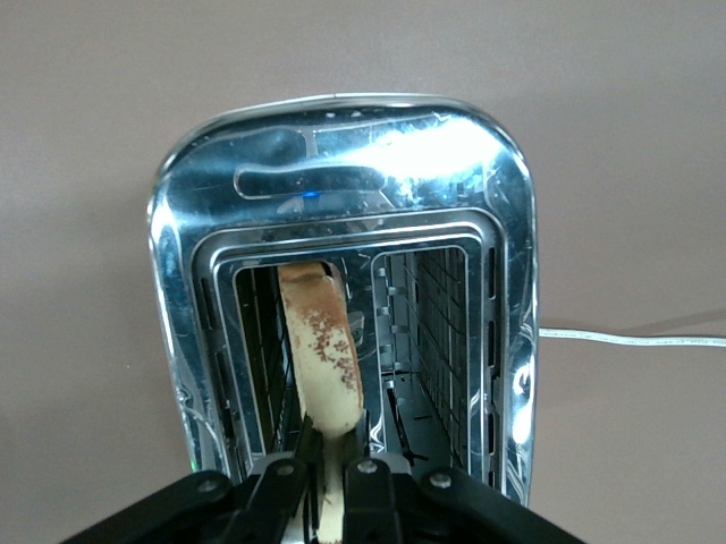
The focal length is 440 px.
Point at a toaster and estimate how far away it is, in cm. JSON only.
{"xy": [402, 192], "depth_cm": 16.1}
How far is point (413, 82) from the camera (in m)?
0.322
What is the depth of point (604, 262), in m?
0.375
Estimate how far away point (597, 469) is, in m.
0.436
